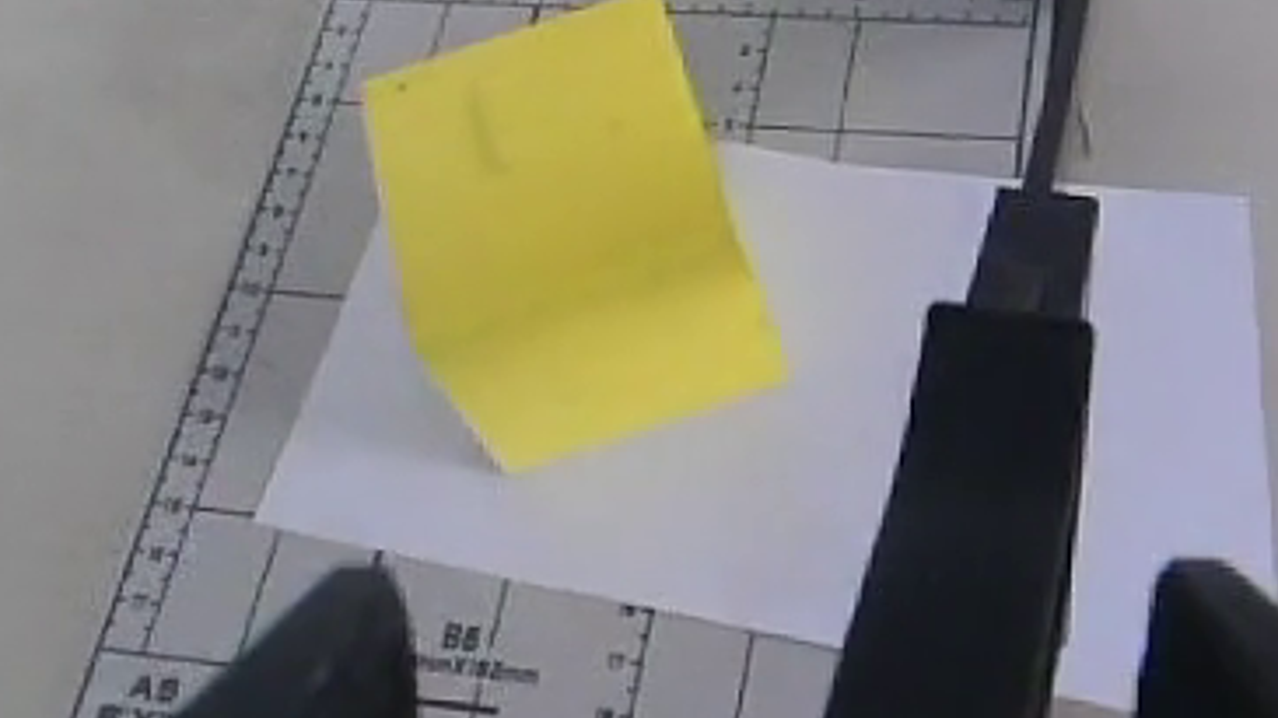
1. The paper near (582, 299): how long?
About 82 mm
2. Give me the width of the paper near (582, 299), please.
About 58 mm
